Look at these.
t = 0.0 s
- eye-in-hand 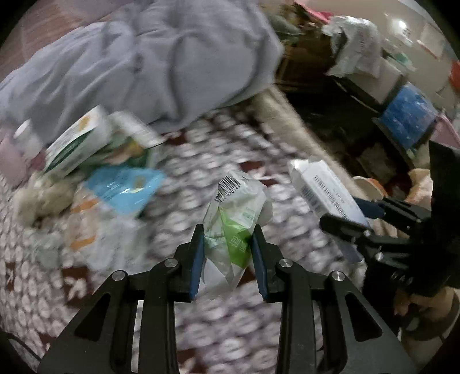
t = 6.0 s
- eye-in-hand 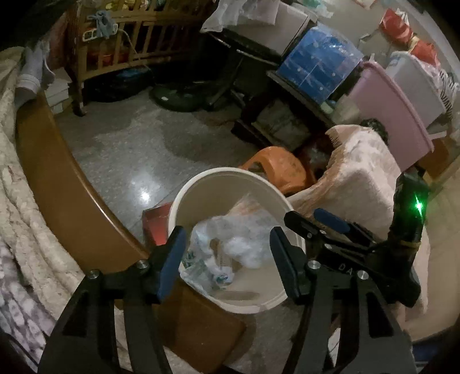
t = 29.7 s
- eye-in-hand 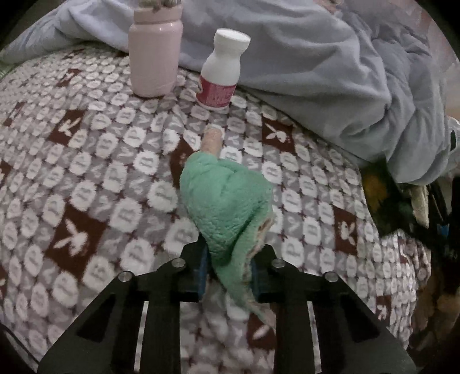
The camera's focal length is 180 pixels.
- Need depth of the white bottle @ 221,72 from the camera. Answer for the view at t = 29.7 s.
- It's roughly 0.171 metres from the lens.
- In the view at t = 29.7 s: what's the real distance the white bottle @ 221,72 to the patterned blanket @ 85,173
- It comes to 0.180 metres.
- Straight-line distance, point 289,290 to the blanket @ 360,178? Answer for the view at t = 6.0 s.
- Around 0.399 metres, point to point.
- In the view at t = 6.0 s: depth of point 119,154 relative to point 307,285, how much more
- Depth difference is 0.576 metres.
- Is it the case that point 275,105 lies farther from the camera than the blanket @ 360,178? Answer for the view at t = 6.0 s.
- Yes
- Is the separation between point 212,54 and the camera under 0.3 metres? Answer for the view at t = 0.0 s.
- Yes
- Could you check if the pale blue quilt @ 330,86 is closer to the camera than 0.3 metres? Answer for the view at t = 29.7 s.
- Yes
